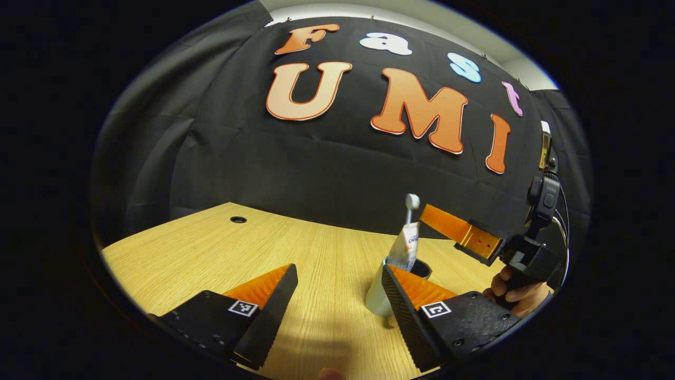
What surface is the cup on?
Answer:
A light wooden tabletop
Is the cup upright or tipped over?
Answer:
Upright
Quick one: depth of the desk near (211,248), in centimeters? Return JSON.
Answer:
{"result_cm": 28.4}
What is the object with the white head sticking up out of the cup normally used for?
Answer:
It is used for brushing teeth.
